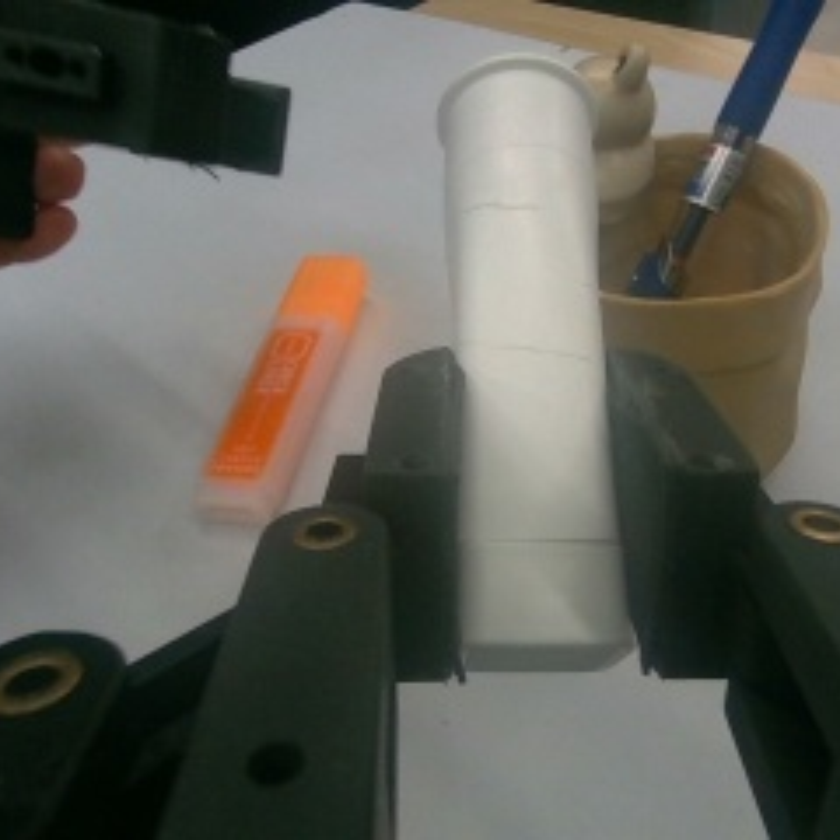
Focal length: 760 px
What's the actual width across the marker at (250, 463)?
24 millimetres
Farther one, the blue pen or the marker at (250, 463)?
the marker
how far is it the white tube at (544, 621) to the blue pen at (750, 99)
161 millimetres
